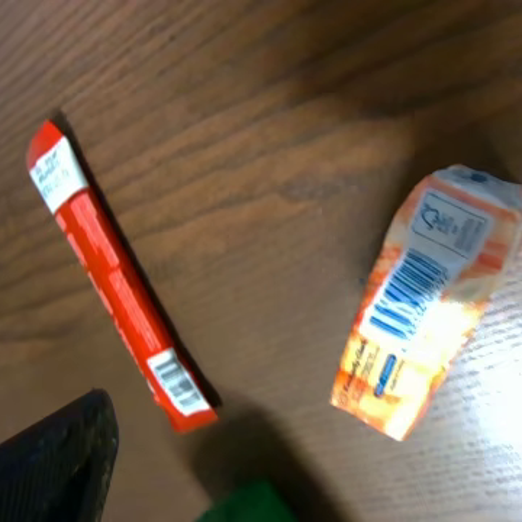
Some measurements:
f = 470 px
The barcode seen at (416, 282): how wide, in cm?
1.2 cm.
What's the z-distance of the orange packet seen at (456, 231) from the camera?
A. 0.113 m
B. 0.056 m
A.
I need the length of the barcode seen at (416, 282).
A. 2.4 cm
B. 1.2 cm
A.
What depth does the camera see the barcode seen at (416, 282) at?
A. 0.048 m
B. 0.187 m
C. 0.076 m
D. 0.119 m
D.
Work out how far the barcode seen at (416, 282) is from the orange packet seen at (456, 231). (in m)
0.016 m.
